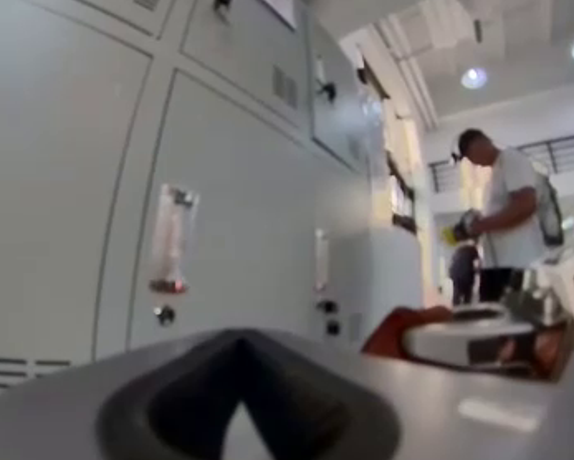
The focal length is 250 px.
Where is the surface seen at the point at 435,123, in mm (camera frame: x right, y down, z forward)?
(4223, -2832, 6274)

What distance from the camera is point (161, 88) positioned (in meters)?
0.227

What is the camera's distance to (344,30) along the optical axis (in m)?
1.424

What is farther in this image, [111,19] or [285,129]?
[285,129]

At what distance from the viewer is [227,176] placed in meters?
0.300

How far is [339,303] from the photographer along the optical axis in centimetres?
51.8

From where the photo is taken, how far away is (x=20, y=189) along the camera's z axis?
0.124 meters

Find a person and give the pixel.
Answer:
(505,215)

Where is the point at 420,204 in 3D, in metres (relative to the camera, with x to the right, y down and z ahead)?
(3.098, -0.544, 5.582)

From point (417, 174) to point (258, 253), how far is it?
6.493 meters

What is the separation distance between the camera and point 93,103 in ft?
0.558

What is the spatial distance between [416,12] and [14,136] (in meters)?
5.789

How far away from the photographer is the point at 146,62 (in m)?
0.212

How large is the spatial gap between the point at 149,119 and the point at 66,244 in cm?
14.9

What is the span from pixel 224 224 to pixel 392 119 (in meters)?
6.376

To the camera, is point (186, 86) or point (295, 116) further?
point (295, 116)

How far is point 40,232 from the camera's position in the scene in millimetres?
138
